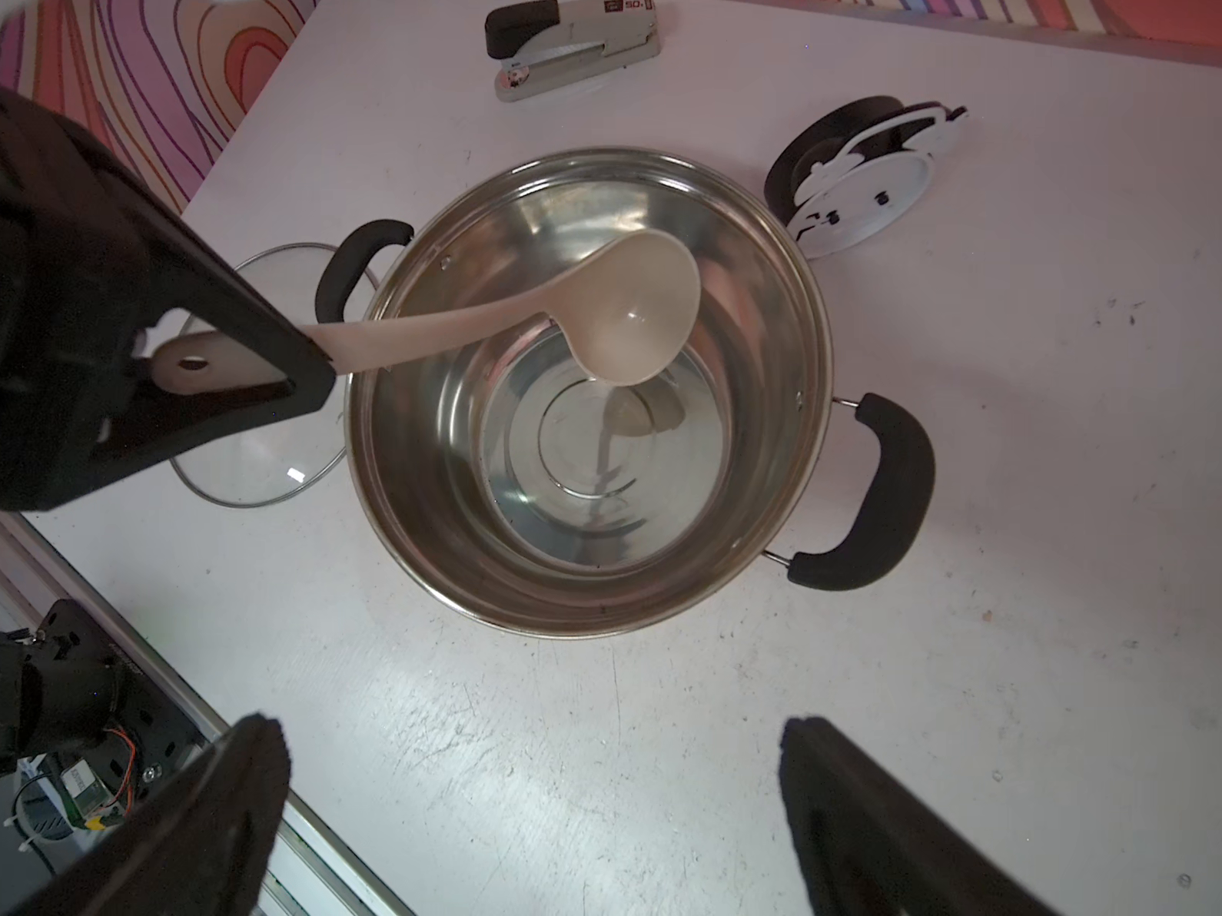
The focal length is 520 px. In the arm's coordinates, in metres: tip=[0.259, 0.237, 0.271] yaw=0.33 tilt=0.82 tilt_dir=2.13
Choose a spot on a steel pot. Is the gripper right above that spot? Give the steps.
Steel pot: pixel (569, 504)
Going straight down, the gripper lands at: (639, 673)
Error right in the image ≈ -0.046 m
Error up in the image ≈ 0.108 m
Image right, in the arm's axes = (cos(yaw), sin(yaw)) = (cos(0.33), sin(0.33)) = (0.946, 0.324)
Image up, in the arm's axes = (-sin(yaw), cos(yaw)) = (-0.324, 0.946)
Move = error right × image right + error up × image up = -0.046 × (0.946, 0.324) + 0.108 × (-0.324, 0.946) = (-0.079, 0.087) m
New position = tip + move = (0.259, 0.237) + (-0.079, 0.087) = (0.180, 0.324) m
Length of the move = √((-0.079)² + 0.087²) = 0.118 m
Lined up (within 0.02 m)? 0.118 ≥ 0.02, so no
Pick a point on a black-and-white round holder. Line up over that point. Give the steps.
Black-and-white round holder: pixel (856, 168)
Going straight down, the gripper lands at: (639, 673)
Error right in the image ≈ 0.143 m
Error up in the image ≈ 0.260 m
Image right, in the arm's axes = (cos(yaw), sin(yaw)) = (cos(0.33), sin(0.33)) = (0.946, 0.324)
Image up, in the arm's axes = (-sin(yaw), cos(yaw)) = (-0.324, 0.946)
Move = error right × image right + error up × image up = 0.143 × (0.946, 0.324) + 0.260 × (-0.324, 0.946) = (0.051, 0.292) m
New position = tip + move = (0.259, 0.237) + (0.051, 0.292) = (0.310, 0.529) m
Length of the move = √(0.051² + 0.292²) = 0.296 m
Lined up before moving (within 0.02 m)? 0.296 ≥ 0.02, so no
